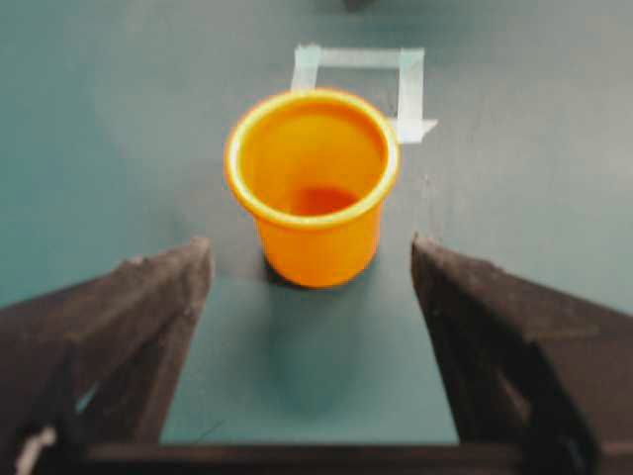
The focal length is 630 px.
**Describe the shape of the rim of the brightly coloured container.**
Round, like a ring

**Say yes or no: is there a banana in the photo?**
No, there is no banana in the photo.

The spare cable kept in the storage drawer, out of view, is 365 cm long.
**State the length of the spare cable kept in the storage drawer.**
365 cm

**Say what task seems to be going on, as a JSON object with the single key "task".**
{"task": "picking up or placing an orange cup with a gripper"}

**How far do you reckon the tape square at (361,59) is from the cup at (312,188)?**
9.4cm

